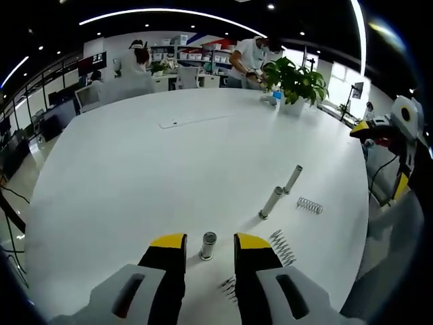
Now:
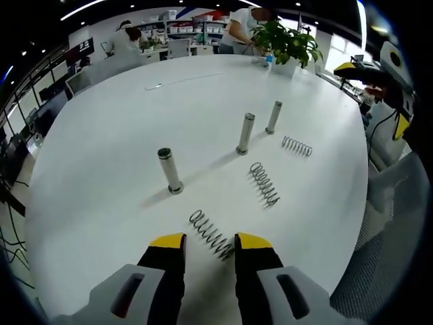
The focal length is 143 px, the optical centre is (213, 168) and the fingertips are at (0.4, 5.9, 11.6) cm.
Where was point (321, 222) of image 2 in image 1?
[326, 271]
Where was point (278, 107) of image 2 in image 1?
[298, 172]
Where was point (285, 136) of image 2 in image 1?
[300, 197]
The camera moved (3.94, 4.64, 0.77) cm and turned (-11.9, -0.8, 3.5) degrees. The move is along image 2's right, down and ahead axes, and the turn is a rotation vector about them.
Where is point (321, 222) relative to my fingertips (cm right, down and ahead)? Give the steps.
Match in image 1: (326, 271)
Lens distortion: too large to triangulate
Depth ~ 12.9 cm
Right of the camera ~ 13.4 cm
Down from the camera ~ 6.7 cm
From the fingertips = (right, down, depth) - fingertips = (13.4, 6.7, 12.9) - (0.4, 5.9, 11.6) = (13.0, 0.8, 1.3) cm
Between the fingers? no
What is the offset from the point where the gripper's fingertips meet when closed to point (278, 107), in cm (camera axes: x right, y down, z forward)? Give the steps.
Match in image 1: (298, 172)
Lens distortion: too large to triangulate
Depth ~ 18.6 cm
Right of the camera ~ 9.8 cm
Down from the camera ~ -9.1 cm
From the fingertips = (right, down, depth) - fingertips = (9.8, -9.1, 18.6) - (0.4, 5.9, 11.6) = (9.4, -15.0, 7.0) cm
Between the fingers? no
